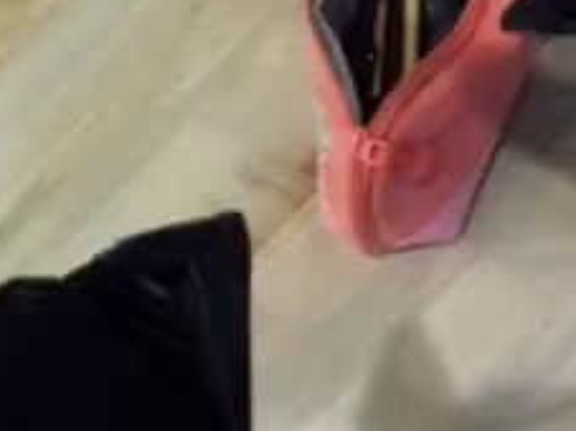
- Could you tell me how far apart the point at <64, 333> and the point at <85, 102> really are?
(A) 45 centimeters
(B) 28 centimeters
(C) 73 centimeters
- (A) 45 centimeters
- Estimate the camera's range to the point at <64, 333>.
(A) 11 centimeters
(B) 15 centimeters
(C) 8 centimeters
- (B) 15 centimeters
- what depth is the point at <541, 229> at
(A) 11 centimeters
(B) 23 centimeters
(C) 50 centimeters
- (C) 50 centimeters
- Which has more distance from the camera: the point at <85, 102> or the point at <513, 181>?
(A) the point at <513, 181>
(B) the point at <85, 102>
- (B) the point at <85, 102>
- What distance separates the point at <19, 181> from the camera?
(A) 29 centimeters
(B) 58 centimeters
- (B) 58 centimeters
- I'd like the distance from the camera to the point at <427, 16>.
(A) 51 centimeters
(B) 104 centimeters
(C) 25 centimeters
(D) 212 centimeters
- (A) 51 centimeters
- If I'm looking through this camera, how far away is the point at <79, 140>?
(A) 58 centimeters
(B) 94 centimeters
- (A) 58 centimeters
